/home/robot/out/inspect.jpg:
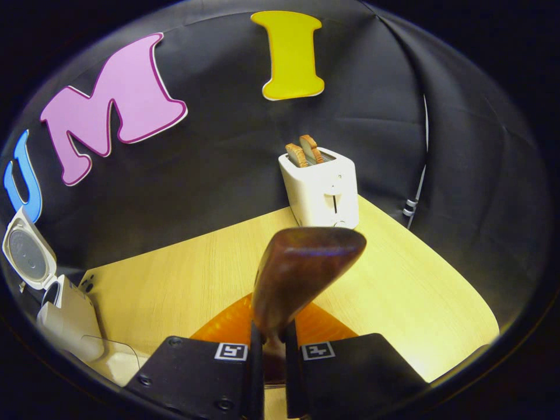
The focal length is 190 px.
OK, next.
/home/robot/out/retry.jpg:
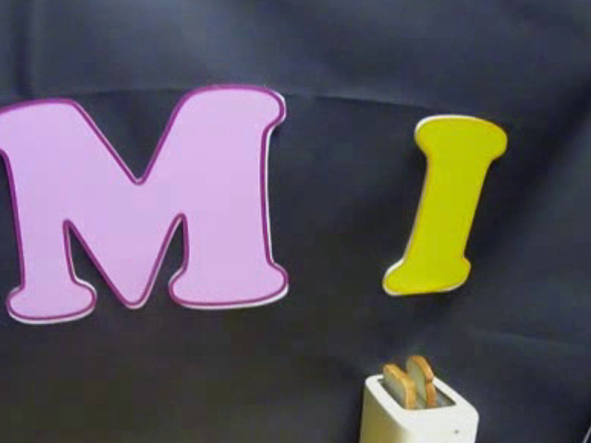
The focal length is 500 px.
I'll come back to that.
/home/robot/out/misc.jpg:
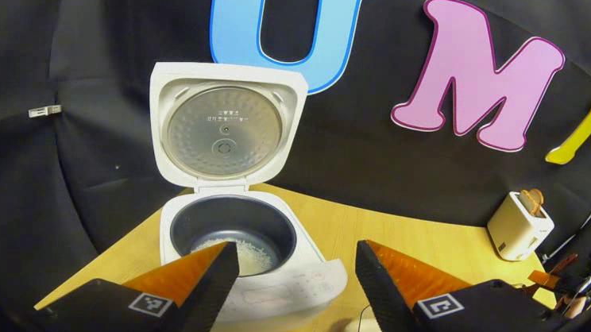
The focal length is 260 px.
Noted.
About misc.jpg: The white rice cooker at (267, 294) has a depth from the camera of 257 mm.
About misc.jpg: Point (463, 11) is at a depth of 278 mm.
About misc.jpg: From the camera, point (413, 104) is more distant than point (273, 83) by 80 mm.
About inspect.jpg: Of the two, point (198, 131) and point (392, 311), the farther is point (198, 131).
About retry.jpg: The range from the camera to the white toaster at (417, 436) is 561 mm.
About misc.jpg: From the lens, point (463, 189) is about 554 mm away.
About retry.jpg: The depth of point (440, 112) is 663 mm.
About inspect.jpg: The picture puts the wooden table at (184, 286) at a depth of 336 mm.
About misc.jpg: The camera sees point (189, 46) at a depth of 459 mm.
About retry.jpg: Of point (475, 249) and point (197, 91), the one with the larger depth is point (475, 249).
